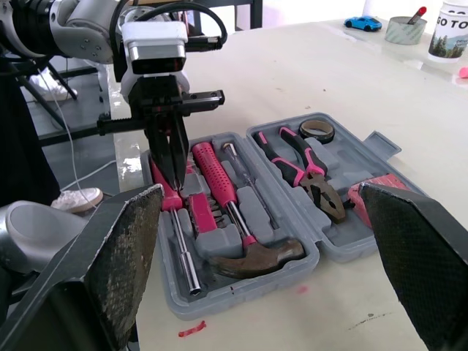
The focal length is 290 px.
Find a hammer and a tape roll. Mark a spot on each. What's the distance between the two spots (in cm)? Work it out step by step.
Hammer: at (227, 208), depth ≈ 26.8 cm
Tape roll: at (316, 131), depth ≈ 35.8 cm
Offset in the image plane ≈ 13.9 cm
Depth offset = 35.8 − 26.8 = 9.0 cm
Distance = √(offset in the image plane² + depth offset²) = √(13.9² + 9.0²) = 16.6 cm
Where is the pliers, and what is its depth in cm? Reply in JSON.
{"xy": [316, 187], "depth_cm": 26.4}
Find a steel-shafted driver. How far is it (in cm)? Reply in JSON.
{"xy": [184, 254], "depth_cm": 23.2}
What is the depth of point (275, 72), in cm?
53.7
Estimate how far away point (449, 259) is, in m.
0.060
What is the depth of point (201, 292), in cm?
20.8
